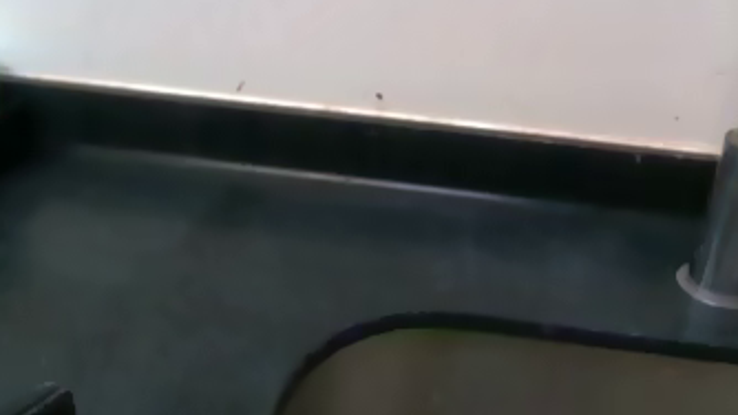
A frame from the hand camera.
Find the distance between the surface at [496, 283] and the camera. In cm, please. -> ~40.7 centimeters
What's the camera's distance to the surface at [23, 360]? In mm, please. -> ~353 millimeters
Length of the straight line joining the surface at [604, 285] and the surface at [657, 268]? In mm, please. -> ~42 millimeters
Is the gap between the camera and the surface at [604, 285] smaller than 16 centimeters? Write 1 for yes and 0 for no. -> 0
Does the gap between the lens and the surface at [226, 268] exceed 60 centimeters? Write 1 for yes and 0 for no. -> 0
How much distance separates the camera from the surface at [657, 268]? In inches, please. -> ~16.6 inches
